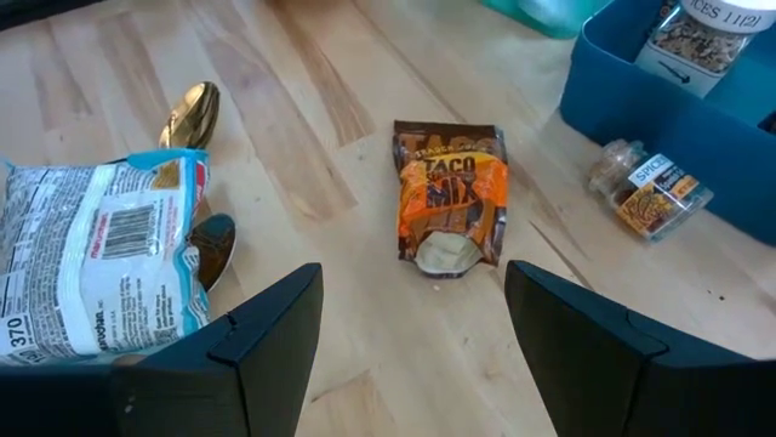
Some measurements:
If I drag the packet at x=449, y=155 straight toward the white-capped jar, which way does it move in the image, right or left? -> right
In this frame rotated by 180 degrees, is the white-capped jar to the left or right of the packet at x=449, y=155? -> left
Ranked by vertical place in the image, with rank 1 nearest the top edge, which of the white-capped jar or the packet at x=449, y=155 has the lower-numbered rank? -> the white-capped jar
